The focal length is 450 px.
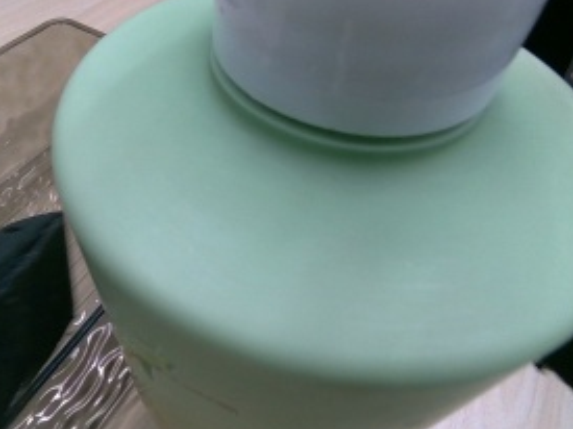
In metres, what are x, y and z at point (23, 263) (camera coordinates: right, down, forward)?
(-0.042, 0.008, 0.069)

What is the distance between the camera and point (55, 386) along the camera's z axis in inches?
8.10

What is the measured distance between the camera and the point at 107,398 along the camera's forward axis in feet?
0.676

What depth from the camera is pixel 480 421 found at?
8.95 inches

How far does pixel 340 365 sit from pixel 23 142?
0.296 m

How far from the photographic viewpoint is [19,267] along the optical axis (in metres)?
0.069

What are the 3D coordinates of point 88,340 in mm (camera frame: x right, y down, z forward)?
(-100, 64, 221)

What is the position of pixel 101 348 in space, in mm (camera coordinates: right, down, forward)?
(-93, 67, 219)

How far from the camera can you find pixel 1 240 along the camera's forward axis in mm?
72

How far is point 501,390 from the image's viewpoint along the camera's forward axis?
9.37 inches

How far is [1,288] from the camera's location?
6.4 cm

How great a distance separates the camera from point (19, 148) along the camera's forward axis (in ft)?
0.909

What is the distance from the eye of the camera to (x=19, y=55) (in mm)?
252

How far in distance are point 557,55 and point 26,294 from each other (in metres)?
0.253
